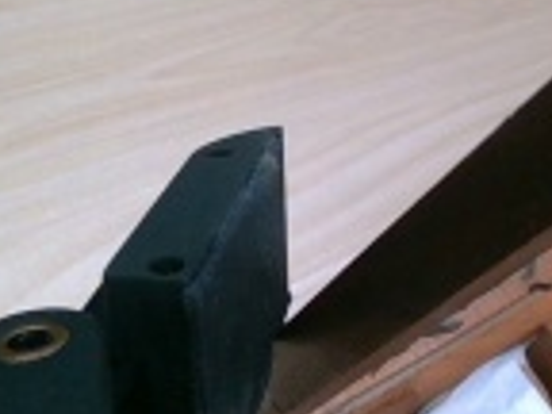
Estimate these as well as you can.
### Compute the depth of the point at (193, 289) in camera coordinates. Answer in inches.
2.9 in

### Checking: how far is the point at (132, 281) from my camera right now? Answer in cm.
7.4 cm

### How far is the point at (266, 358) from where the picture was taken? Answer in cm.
9.6 cm

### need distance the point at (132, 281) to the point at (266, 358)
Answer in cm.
2.7 cm

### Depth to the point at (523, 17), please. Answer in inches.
17.5 in

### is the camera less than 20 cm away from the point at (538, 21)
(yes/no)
no

